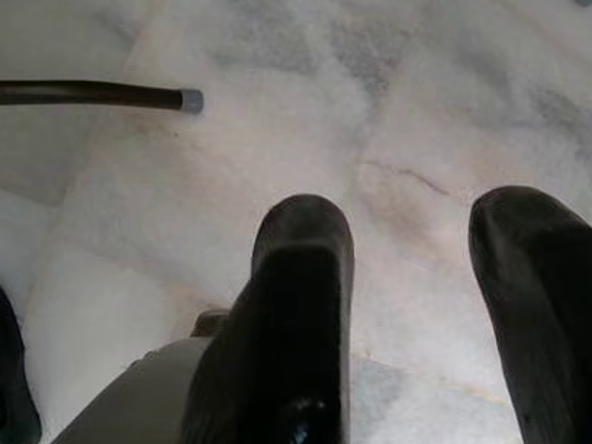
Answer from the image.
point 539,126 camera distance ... 64.3 centimeters
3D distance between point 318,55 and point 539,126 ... 25.8 centimeters
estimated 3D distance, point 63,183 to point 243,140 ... 18.8 centimeters
